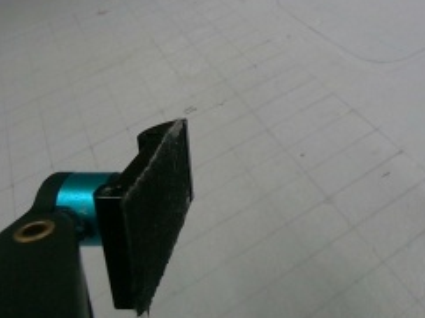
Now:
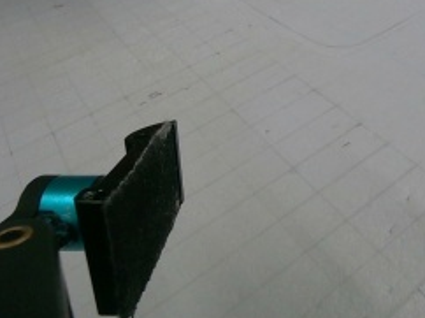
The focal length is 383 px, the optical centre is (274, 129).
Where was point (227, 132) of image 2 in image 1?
[260, 154]
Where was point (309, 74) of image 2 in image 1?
[349, 92]
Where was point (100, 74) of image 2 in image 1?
[138, 86]
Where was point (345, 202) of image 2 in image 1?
[381, 241]
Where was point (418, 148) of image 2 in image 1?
out of view
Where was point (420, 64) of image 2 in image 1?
out of view
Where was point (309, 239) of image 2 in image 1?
[342, 280]
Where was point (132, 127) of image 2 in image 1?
hidden
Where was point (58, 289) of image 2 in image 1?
on the gripper
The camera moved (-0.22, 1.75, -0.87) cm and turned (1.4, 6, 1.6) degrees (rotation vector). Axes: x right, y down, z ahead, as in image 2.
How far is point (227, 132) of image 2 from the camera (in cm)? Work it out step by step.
Match in image 1: (260, 154)
Lens distortion: small
With the camera's turn undone = (260, 154) rotated by (-1.4, -6, -1.6) degrees = (220, 165)
Disparity in y = 165 - 132 = 33 px
Pixels from centre = 165 - 129 = 36 px
Depth = (focal length * move down - pixels from centre * move ahead) / disparity = (383 * 1.75 - 36 * (-0.87)) / 33 = (670.25 - (-31.32)) / 33 = 701.57 / 33 = 21.3 cm
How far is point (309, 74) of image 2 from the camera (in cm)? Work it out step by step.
Match in image 1: (349, 92)
Lens distortion: small
With the camera's turn undone = (349, 92) rotated by (-1.4, -6, -1.6) degrees = (307, 100)
Disparity in y = 100 - 74 = 26 px
Pixels from centre = 100 - 129 = -29 px
Depth = (focal length * move down - pixels from centre * move ahead) / disparity = (383 * 1.75 - (-29) * (-0.87)) / 26 = (670.25 - 25.23) / 26 = 645.02 / 26 = 24.8 cm
